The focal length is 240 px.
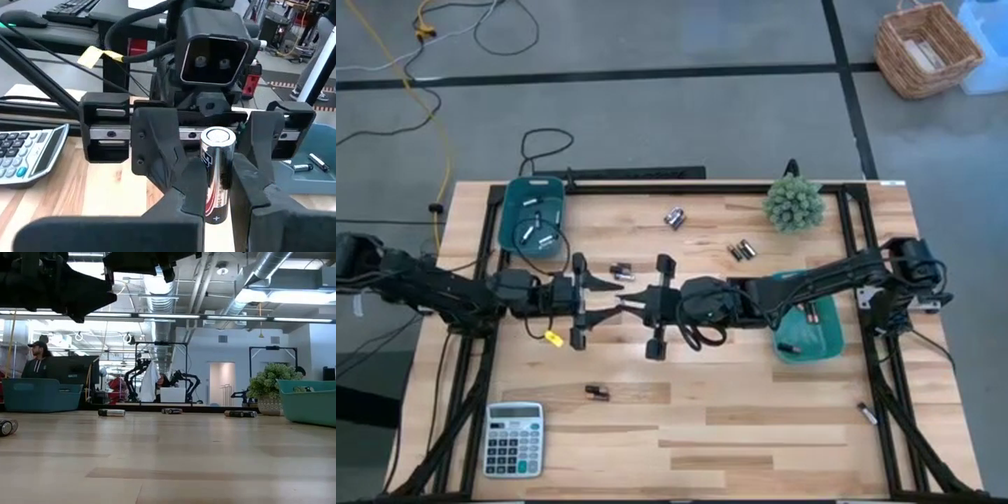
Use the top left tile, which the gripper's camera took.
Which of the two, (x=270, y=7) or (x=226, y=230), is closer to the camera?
(x=226, y=230)

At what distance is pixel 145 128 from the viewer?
0.160m

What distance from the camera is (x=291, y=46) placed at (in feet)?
13.903

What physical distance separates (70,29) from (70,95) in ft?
1.486

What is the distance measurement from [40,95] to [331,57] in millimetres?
2400

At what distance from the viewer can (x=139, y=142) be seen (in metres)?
0.166

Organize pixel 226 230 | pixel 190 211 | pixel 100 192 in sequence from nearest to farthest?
pixel 190 211 < pixel 226 230 < pixel 100 192

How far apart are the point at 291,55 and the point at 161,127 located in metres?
4.740

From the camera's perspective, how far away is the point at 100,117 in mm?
173

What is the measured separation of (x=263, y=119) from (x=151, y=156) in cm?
8.3

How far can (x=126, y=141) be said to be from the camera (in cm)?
19.1

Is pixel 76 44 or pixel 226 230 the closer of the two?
pixel 226 230

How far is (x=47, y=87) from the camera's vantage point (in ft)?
1.353

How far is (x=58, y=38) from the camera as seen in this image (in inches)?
28.46

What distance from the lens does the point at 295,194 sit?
42.6 cm

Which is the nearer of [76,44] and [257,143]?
[257,143]

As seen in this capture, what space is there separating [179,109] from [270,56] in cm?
450.4

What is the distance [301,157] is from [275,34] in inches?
178.21

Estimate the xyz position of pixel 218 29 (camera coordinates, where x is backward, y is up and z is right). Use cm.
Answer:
(-14.9, 6.1, 3.2)

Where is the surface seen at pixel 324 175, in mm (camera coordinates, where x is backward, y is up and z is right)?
(-478, -105, 331)

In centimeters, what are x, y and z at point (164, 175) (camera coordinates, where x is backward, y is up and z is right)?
(-15.5, -3.2, -0.2)

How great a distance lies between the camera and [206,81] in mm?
175

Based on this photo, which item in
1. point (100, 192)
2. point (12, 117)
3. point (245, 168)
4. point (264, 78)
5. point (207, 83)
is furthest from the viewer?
point (264, 78)
